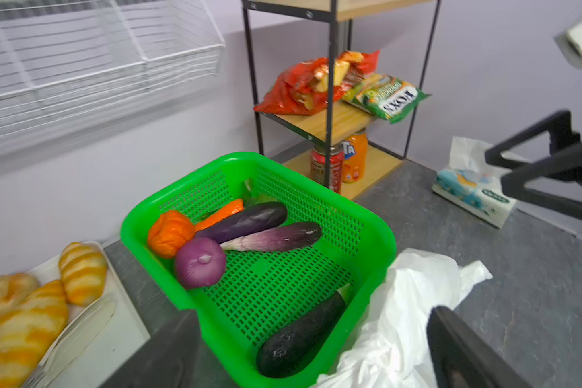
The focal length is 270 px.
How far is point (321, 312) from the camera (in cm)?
36.5
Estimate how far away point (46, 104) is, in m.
0.290
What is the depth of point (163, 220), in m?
0.434
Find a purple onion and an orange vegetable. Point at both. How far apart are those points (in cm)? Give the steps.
Purple onion: at (199, 260), depth ~ 39.9 cm
Orange vegetable: at (172, 230), depth ~ 41.8 cm
Difference across the image ~ 6.2 cm
Depth difference = 41.8 - 39.9 = 1.9 cm
Total distance = sqrt(difference across the image**2 + depth difference**2) = sqrt(6.2**2 + 1.9**2) = 6.5 cm
